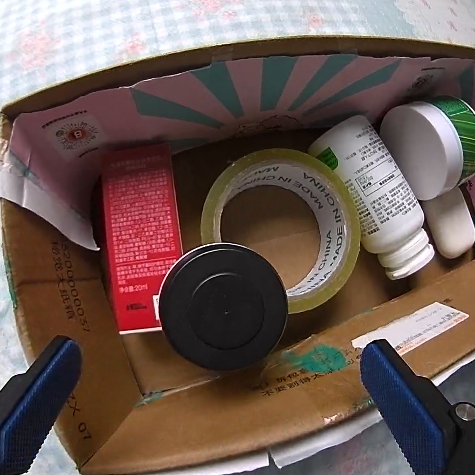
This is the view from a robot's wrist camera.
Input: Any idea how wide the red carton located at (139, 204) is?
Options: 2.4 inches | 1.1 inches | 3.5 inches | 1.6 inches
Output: 1.6 inches
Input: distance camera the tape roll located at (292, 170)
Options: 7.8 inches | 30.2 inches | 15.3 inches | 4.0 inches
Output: 7.8 inches
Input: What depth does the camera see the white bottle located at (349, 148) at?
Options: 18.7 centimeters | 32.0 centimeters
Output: 18.7 centimeters
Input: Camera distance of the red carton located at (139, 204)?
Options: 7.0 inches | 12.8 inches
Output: 7.0 inches
